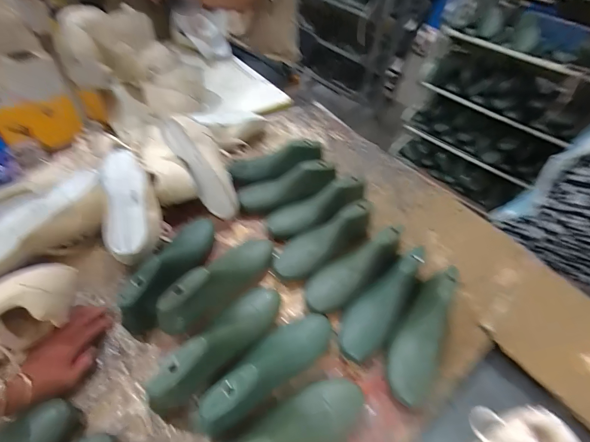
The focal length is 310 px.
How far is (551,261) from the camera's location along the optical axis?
0.878m

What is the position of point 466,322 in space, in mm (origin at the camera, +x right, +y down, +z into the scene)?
(324, 191, 585)

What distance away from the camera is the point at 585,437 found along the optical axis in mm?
498

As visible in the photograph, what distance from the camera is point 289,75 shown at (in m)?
1.596

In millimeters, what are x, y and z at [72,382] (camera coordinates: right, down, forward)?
(-330, 239, 461)

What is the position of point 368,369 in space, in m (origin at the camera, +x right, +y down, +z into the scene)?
(0.125, 0.252, 0.528)

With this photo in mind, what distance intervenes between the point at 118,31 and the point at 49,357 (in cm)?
80.7

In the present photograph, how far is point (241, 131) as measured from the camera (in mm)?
889

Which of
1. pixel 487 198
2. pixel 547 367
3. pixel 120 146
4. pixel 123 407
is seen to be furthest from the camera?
pixel 487 198

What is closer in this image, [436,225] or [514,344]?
[514,344]

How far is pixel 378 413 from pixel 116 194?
1.956 feet

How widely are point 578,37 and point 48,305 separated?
1.621 metres

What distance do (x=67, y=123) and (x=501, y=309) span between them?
1.073 metres

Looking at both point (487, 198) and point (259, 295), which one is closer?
point (259, 295)

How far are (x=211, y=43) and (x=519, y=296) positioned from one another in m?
1.318

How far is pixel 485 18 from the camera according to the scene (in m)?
1.116

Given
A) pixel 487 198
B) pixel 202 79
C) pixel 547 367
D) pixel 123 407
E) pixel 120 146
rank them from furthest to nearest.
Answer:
pixel 487 198
pixel 202 79
pixel 120 146
pixel 547 367
pixel 123 407

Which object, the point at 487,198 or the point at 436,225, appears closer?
the point at 436,225

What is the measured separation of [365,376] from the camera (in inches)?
20.52

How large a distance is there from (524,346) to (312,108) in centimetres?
83.1

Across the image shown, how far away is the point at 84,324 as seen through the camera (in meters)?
0.514

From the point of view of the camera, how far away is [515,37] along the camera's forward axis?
38.34 inches

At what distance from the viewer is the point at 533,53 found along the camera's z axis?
990 mm
